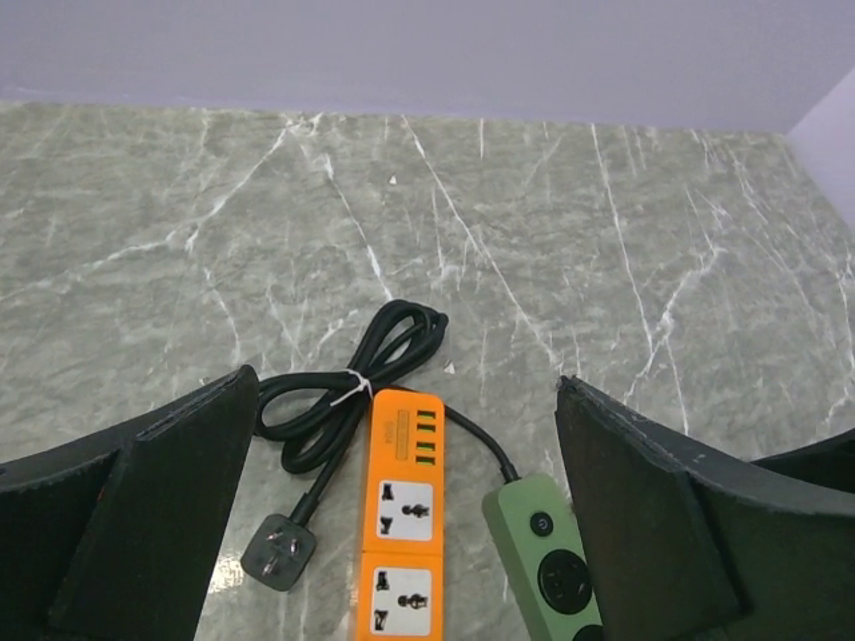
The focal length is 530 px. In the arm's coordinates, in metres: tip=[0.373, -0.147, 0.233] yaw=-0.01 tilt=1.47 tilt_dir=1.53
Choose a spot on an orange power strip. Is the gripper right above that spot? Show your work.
Orange power strip: pixel (398, 601)
Spot straight below the gripper: (323, 536)
Offset right in the picture ≈ 0.042 m
Offset up in the picture ≈ -0.038 m
Picture right, in the arm's axes = (cos(yaw), sin(yaw)) = (cos(-0.01), sin(-0.01)) = (1.000, -0.010)
Picture up, in the arm's axes = (-sin(yaw), cos(yaw)) = (0.010, 1.000)
Move = offset right × picture right + offset up × picture up = 0.042 × (1.000, -0.010) + (-0.038) × (0.010, 1.000) = (0.042, -0.038) m
Target = tip + move = (0.373, -0.147) + (0.042, -0.038) = (0.415, -0.185) m
Distance to move = √(0.042² + (-0.038)²) = 0.057 m
Lined up (within 0.02 m)? 0.057 ≥ 0.02, so no
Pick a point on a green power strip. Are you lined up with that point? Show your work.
Green power strip: pixel (532, 526)
Spot straight below the gripper: (323, 536)
Offset right in the picture ≈ 0.128 m
Offset up in the picture ≈ 0.008 m
Picture right, in the arm's axes = (cos(yaw), sin(yaw)) = (cos(-0.01), sin(-0.01)) = (1.000, -0.010)
Picture up, in the arm's axes = (-sin(yaw), cos(yaw)) = (0.010, 1.000)
Move = offset right × picture right + offset up × picture up = 0.128 × (1.000, -0.010) + 0.008 × (0.010, 1.000) = (0.128, 0.007) m
Target = tip + move = (0.373, -0.147) + (0.128, 0.007) = (0.501, -0.140) m
Distance to move = √(0.128² + 0.007²) = 0.128 m
Lined up (within 0.02 m)? 0.128 ≥ 0.02, so no
